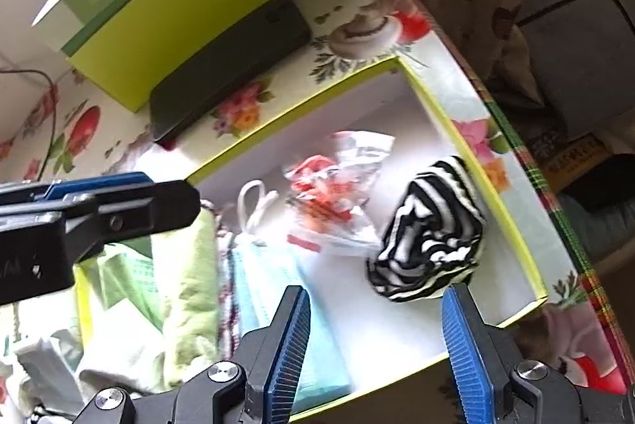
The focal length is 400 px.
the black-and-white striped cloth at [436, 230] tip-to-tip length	7 cm.
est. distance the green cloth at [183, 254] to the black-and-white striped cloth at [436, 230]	14 cm.
